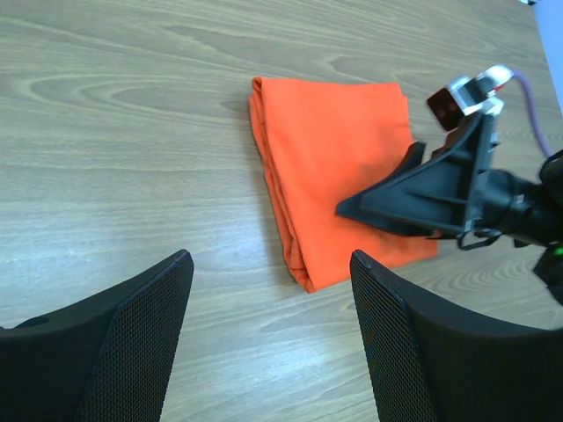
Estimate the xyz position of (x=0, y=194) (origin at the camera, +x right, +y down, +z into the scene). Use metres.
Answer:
(-0.200, -0.014, 0.240)

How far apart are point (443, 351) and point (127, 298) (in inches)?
3.05

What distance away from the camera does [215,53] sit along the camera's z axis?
13.46 inches

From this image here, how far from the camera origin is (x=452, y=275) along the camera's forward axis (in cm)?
43.0

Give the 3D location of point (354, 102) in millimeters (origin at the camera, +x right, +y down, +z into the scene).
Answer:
(76, -122, 372)

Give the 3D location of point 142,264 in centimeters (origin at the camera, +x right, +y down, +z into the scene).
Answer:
(-11.2, 3.9, 27.2)

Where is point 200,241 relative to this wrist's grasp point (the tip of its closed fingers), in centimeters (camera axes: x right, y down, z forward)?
(-6.6, 0.4, 14.7)

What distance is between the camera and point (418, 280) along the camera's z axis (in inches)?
15.82

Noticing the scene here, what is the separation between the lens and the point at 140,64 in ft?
1.00

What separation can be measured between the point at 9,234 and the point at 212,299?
153 mm

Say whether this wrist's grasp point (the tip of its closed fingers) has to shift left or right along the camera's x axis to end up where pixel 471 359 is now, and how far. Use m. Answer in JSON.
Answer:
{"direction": "right", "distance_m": 0.036}

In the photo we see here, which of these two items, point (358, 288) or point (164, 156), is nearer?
point (358, 288)

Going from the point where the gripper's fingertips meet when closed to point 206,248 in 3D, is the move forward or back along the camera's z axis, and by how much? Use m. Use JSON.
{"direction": "forward", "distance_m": 0.149}

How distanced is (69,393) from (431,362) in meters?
0.07

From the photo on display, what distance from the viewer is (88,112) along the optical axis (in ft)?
0.91

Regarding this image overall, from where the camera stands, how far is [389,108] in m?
0.41

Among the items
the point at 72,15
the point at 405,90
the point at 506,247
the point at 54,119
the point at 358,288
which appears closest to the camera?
the point at 358,288

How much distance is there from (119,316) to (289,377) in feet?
0.84

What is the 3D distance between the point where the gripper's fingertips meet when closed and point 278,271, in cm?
17.8

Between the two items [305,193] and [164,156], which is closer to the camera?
[164,156]

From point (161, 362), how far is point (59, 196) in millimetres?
201

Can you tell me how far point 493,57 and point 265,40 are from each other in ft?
1.46

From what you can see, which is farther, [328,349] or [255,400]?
[328,349]

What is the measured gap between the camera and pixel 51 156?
0.848 ft

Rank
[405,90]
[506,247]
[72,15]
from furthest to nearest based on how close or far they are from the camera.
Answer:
[506,247] > [405,90] > [72,15]

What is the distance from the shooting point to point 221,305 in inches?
11.55

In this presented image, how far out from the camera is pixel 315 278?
1.024 ft
